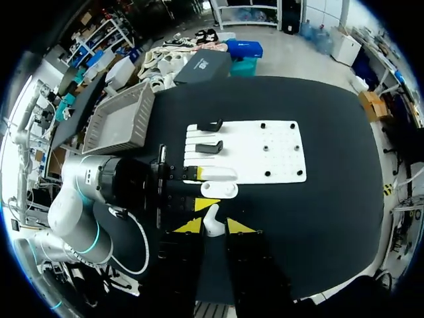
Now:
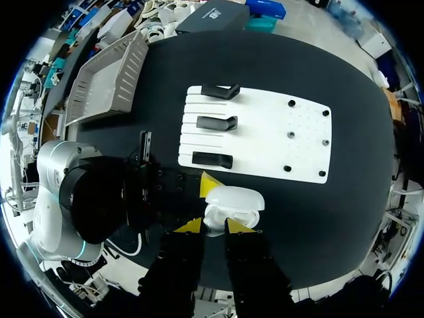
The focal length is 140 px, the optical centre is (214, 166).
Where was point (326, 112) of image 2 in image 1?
[293, 125]
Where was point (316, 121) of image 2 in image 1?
[286, 135]
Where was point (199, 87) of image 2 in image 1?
[195, 125]
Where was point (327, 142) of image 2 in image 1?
[298, 147]
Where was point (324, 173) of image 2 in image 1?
[301, 172]
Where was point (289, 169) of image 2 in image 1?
[268, 173]
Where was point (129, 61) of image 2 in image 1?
[142, 106]
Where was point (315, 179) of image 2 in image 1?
[294, 178]
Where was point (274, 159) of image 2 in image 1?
[255, 168]
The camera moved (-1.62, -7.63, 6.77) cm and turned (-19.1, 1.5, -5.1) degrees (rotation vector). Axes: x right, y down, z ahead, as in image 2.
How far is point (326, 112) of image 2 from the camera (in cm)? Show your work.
Same point in image 1: (293, 125)
Lens distortion: too large to triangulate
Estimated depth ≈ 19.2 cm
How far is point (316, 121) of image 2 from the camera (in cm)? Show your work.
Same point in image 1: (286, 135)
Lens distortion: too large to triangulate
Estimated depth ≈ 20.8 cm
